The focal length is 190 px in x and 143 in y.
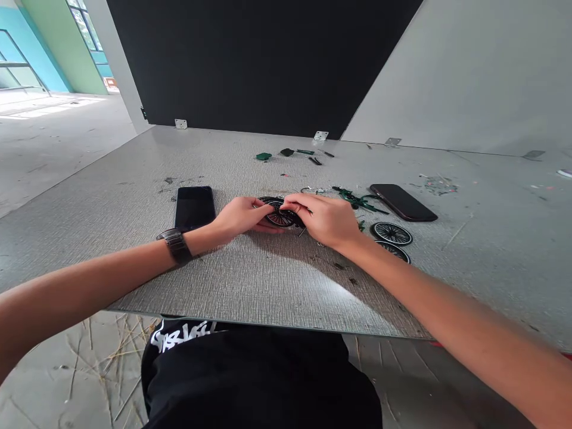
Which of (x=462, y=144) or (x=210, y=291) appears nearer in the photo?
(x=210, y=291)

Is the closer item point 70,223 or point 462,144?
point 70,223

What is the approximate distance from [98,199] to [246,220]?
32.6 centimetres

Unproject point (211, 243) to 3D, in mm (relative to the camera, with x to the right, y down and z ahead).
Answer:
(-100, 51, 235)

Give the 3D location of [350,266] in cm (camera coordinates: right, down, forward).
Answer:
(9.5, 10.8, 32.7)

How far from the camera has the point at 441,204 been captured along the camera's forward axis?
1.819 ft

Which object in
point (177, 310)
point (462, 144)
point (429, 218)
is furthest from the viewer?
point (462, 144)

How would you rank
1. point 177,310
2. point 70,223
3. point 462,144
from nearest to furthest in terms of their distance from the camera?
point 177,310 → point 70,223 → point 462,144

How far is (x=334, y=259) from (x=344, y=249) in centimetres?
5.6

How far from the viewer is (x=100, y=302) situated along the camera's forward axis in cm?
16.3

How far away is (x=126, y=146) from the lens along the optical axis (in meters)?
0.487

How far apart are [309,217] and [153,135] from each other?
72.5 centimetres

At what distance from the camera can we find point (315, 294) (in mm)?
273

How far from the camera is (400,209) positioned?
1.604 feet

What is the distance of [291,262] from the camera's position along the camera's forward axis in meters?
0.301

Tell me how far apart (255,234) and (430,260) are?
0.982 ft

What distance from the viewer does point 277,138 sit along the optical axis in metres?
0.720

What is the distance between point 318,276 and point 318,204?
0.141 meters

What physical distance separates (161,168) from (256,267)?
41.5 cm

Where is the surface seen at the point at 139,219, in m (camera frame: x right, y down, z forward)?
(-0.267, 0.013, 0.285)

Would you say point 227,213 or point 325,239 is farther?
point 325,239

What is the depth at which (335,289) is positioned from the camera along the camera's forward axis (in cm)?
28.9

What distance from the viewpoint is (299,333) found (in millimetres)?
403
